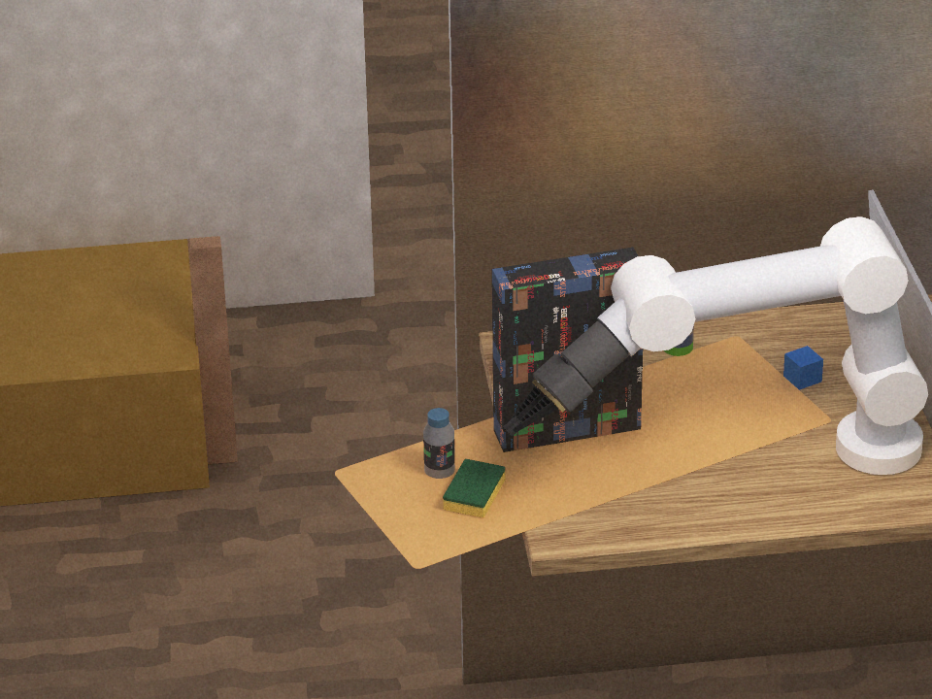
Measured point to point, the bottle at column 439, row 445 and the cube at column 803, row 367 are 0.57 metres apart.
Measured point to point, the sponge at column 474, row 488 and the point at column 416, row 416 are 1.71 metres apart.
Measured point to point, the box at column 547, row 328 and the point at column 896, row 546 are 1.23 metres apart.
